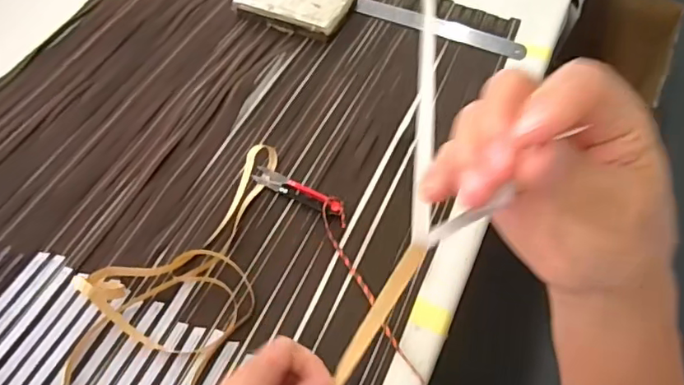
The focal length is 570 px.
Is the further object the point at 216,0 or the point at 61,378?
the point at 216,0

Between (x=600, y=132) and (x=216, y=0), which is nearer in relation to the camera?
(x=600, y=132)

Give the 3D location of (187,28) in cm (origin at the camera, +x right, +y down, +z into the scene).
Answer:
(-20.4, -21.7, 75.4)

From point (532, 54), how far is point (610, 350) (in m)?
0.536

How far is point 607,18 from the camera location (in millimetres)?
1615

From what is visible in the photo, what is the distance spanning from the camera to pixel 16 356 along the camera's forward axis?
49.0cm

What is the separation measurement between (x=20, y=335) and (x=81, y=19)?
1.439ft

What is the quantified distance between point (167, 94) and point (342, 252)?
302mm

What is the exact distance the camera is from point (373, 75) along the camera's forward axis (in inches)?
27.86

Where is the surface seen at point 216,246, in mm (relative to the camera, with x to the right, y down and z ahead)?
(-123, 53, 563)

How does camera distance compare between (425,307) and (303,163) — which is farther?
(303,163)

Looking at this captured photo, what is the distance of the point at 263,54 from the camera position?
719 mm

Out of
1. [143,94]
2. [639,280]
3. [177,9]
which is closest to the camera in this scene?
[639,280]

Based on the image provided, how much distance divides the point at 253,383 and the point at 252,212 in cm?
27.9

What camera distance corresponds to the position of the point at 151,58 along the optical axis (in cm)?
72.0

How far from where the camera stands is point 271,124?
2.160 feet

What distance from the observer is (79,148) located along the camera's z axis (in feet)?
2.081

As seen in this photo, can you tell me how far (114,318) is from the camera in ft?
1.674

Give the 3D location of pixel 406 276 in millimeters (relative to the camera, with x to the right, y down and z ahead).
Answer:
(35, 46, 311)

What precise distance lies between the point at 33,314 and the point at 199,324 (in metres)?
0.149

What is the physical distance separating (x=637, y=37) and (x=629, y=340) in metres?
1.561

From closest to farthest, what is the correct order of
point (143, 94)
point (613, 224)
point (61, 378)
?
1. point (613, 224)
2. point (61, 378)
3. point (143, 94)

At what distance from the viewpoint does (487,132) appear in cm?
20.9
